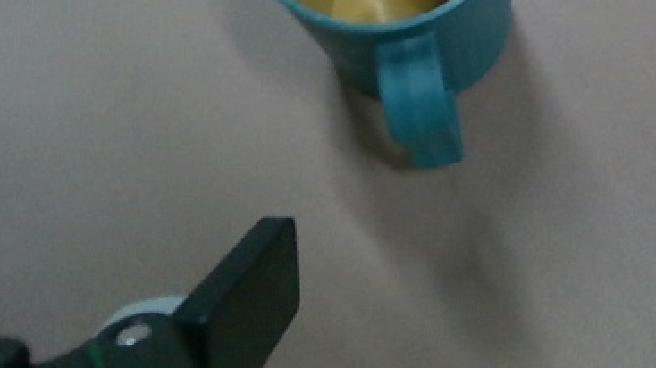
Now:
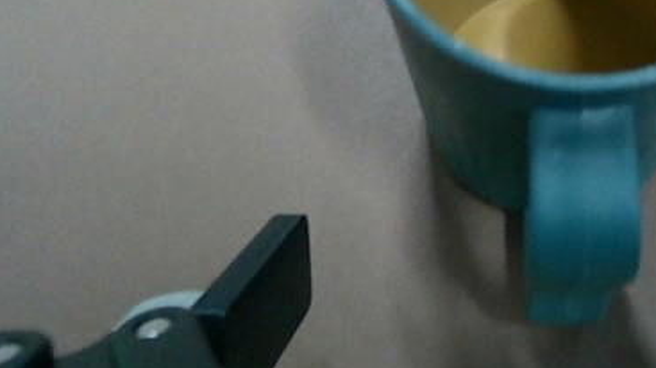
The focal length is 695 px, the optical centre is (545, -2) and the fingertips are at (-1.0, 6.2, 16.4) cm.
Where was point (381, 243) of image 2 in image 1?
[316, 141]
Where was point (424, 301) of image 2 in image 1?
[352, 172]
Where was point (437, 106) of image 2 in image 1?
[325, 48]
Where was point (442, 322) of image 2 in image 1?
[367, 183]
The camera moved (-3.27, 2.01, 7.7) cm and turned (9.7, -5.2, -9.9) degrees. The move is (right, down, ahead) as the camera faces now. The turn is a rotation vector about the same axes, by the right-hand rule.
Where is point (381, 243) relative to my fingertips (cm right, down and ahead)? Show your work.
Same point in image 1: (316, 141)
Lens distortion: small
Without the rotation = (316, 141) rotated by (-9.7, 5.2, 9.9) degrees = (344, 225)
Shift in x = 344 − 381 = -37 px
Pixels from centre = 344 − 545 = -201 px
Depth = (focal length × move right − pixels from centre × move ahead) ÷ shift = (695 × (-3.27) − (-201) × 7.7) ÷ (-37) = (-2272.65 − (-1547.7)) ÷ (-37) = -724.95 ÷ (-37) = 19.6 cm
Right of the camera = (x − centre x) × depth ÷ focal length = (381 − 545) × 19.6 ÷ 695 = -4.6 cm
Down from the camera = (y − centre y) × depth ÷ focal length = (243 − (-2)) × 19.6 ÷ 695 = 6.9 cm
Offset = (right, down, depth) − fingertips = (-4.6, 6.9, 19.6) − (-1.0, 6.2, 16.4) = (-3.6, 0.7, 3.2) cm
Would the fingertips close on that exact spot? no
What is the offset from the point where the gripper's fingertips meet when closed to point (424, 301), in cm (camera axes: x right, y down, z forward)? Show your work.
Same point in image 1: (352, 172)
Lens distortion: small
Without the rotation = (352, 172) rotated by (-9.7, 5.2, 9.9) degrees = (372, 265)
Shift in x = 372 − 424 = -52 px
Pixels from centre = 372 − 545 = -173 px
Depth = (focal length × move right − pixels from centre × move ahead) ÷ shift = (695 × (-3.27) − (-173) × 7.7) ÷ (-52) = (-2272.65 − (-1332.1)) ÷ (-52) = -940.55 ÷ (-52) = 18.1 cm
Right of the camera = (x − centre x) × depth ÷ focal length = (424 − 545) × 18.1 ÷ 695 = -3.2 cm
Down from the camera = (y − centre y) × depth ÷ focal length = (301 − (-2)) × 18.1 ÷ 695 = 7.9 cm
Offset = (right, down, depth) − fingertips = (-3.2, 7.9, 18.1) − (-1.0, 6.2, 16.4) = (-2.2, 1.7, 1.7) cm
Would the fingertips close on that exact spot? no
